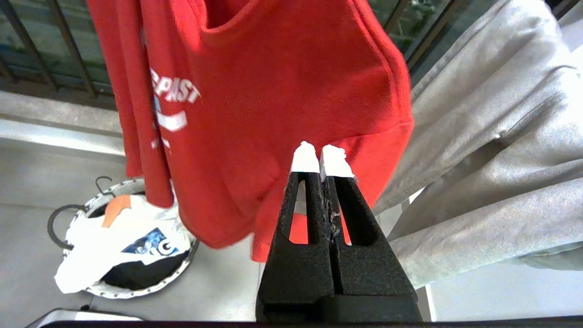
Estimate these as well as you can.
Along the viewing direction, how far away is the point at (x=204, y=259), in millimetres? Its depth is about 1042mm.
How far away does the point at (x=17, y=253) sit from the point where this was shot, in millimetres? Roughly 1018mm from the viewpoint.
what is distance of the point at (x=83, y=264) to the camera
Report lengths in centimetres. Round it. Somewhere near 78cm.
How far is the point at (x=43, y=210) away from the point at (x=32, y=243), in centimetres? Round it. Roughly 12cm.
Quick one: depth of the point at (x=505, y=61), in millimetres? Estimated at 392mm.
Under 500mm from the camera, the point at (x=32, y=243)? No.
